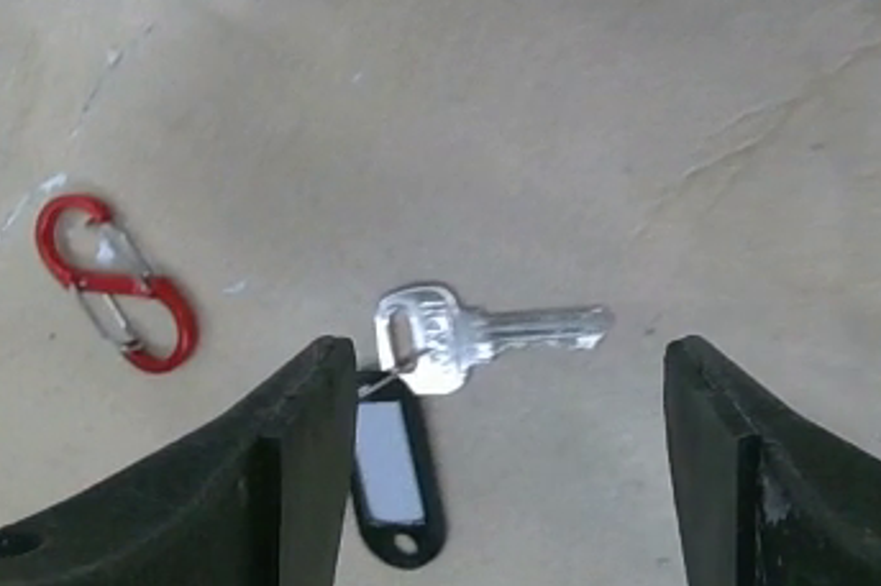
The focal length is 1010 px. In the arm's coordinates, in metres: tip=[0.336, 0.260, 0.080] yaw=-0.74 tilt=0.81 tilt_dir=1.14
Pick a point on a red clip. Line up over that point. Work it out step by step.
Red clip: at (108, 282)
Spot straight below the gripper: (608, 287)
Gap right in the picture ≈ -0.123 m
Gap up in the picture ≈ -0.004 m
Picture right, in the arm's axes = (cos(yaw), sin(yaw)) = (cos(-0.74), sin(-0.74)) = (0.738, -0.674)
Picture up, in the arm's axes = (-sin(yaw), cos(yaw)) = (0.674, 0.738)
Move = gap right × picture right + gap up × picture up = -0.123 × (0.738, -0.674) + (-0.004) × (0.674, 0.738) = (-0.093, 0.080) m
New position = tip + move = (0.336, 0.260) + (-0.093, 0.080) = (0.243, 0.340) m
Distance to move = √((-0.093)² + 0.080²) = 0.123 m
Lined up already (within 0.02 m)? 0.123 ≥ 0.02, so no
